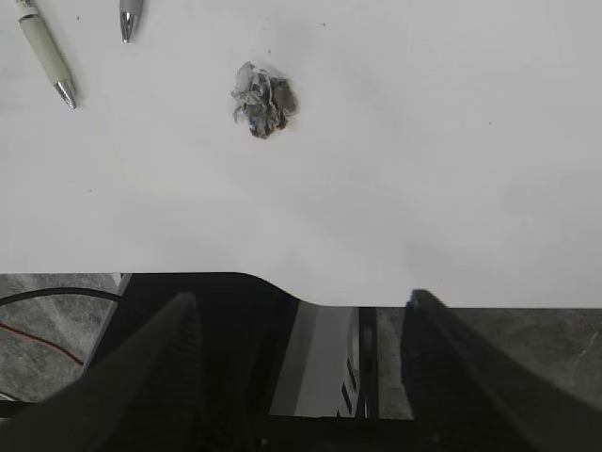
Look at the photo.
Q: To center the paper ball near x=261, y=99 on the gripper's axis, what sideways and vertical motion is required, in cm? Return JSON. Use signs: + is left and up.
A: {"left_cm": 1.7, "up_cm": 2.4}
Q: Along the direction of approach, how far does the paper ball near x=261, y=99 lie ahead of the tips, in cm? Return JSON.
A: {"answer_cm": 15.0}
